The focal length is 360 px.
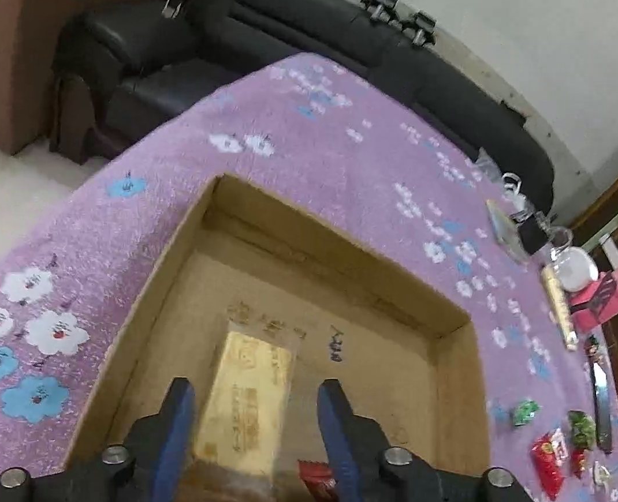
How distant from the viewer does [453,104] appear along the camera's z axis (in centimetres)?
130.7

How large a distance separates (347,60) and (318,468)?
1419 mm

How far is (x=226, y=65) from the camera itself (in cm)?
123.1

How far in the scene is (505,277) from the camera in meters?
0.415

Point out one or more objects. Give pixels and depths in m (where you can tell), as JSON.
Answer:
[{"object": "yellow biscuit pack", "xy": [246, 407], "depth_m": 0.137}, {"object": "shallow cardboard box", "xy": [462, 352], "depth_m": 0.231}, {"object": "black sofa", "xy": [318, 41], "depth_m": 1.234}, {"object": "phone", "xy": [601, 410]}]

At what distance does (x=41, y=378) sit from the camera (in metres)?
0.104

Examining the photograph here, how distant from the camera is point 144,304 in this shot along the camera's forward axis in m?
0.125

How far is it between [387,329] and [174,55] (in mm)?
1241

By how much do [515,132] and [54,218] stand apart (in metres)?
1.710

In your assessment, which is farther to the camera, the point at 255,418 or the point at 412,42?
the point at 412,42

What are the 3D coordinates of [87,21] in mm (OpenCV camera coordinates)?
(-656, -779, 797)

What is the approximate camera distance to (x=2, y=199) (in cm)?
83.7

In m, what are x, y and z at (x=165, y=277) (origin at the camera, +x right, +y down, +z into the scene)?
(-0.063, 0.011, 0.148)

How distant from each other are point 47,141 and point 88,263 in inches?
54.01

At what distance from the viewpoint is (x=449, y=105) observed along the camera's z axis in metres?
1.311

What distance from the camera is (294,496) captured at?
131mm

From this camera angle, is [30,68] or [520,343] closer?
[520,343]
